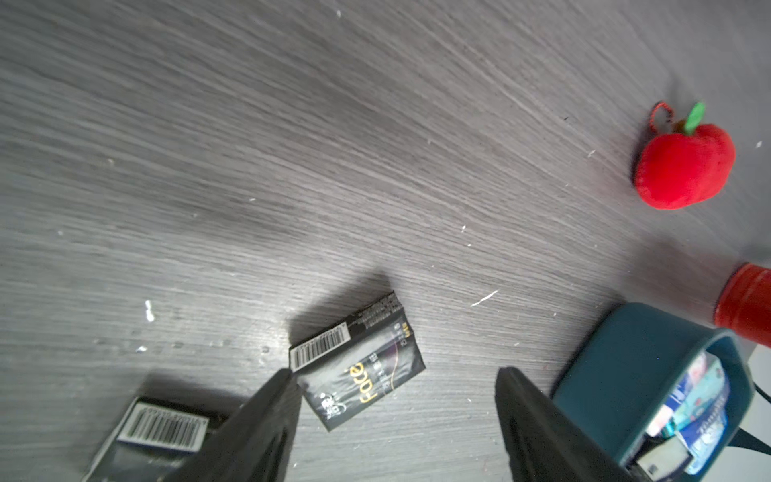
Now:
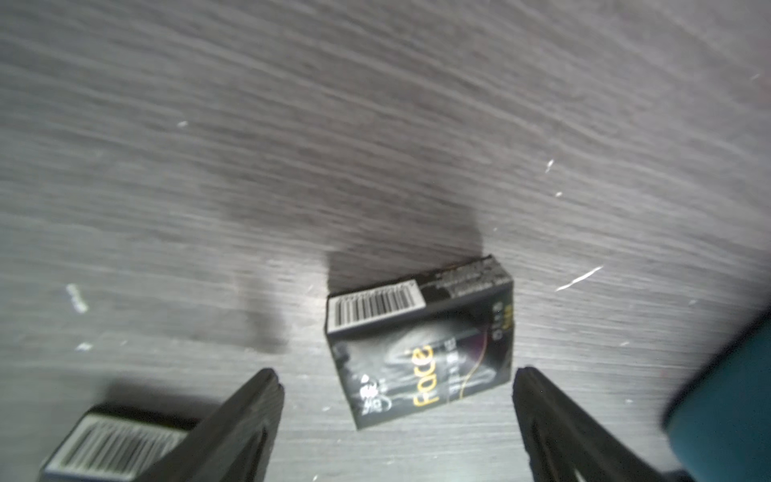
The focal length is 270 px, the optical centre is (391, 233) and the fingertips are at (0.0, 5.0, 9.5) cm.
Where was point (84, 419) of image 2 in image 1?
[136, 405]
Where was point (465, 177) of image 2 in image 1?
[415, 234]
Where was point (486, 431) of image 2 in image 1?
[427, 417]
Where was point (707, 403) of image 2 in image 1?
[574, 390]
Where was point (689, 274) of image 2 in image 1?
[550, 296]
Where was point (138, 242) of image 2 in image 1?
[205, 271]
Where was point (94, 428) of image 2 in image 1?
[144, 412]
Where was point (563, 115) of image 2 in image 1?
[469, 201]
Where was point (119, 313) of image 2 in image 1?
[176, 322]
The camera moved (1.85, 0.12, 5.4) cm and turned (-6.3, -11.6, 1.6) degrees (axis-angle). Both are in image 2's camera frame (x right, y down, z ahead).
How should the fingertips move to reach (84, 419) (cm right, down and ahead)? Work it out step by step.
Same point in image 1: (136, 405)
Lens distortion: small
Without the rotation = (136, 405) rotated by (6.3, 11.6, -1.6) degrees = (237, 351)
Shift in x = 237 − 84 = 153 px
Pixels from centre = 237 − 391 = -154 px
Depth = (focal length × move right − pixels from centre × move ahead) / shift = (270 × 1.85 − (-154) × 5.4) / 153 = (499.5 − (-831.6)) / 153 = 1331.1 / 153 = 8.7 cm
Right of the camera ≈ -9.9 cm
Down from the camera ≈ 5.6 cm
From the fingertips = (right, down, depth) − fingertips = (-9.9, 5.6, 8.7) − (0.0, 5.0, 9.5) = (-9.9, 0.6, -0.8) cm
Is that point where the fingertips would close? no
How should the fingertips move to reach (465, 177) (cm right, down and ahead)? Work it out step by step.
Same point in image 1: (415, 234)
Lens distortion: small, but non-square pixels can throw off triangulation
Estimated depth ≈ 9.3 cm
Right of the camera = (x − centre x) × depth / focal length = (465 − 391) × 9.3 / 270 = 2.5 cm
Down from the camera = (y − centre y) × depth / focal length = (177 − 233) × 9.3 / 270 = -1.9 cm
From the fingertips = (right, down, depth) − fingertips = (2.5, -1.9, 9.3) − (0.0, 5.0, 9.5) = (2.5, -6.9, -0.2) cm
Is that point where the fingertips would close? no
